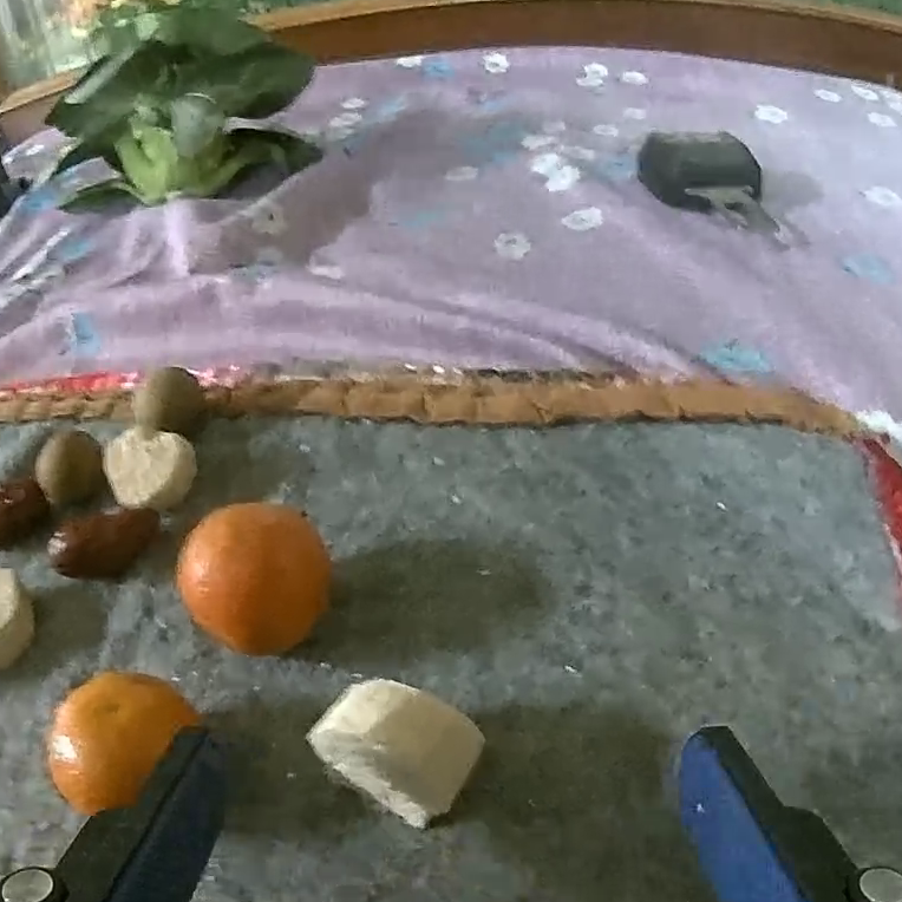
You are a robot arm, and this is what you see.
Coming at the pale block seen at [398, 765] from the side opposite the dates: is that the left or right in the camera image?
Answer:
Right
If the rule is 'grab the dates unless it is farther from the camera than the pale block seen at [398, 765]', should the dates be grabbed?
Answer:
No
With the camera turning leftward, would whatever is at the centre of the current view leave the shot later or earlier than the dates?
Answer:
Earlier
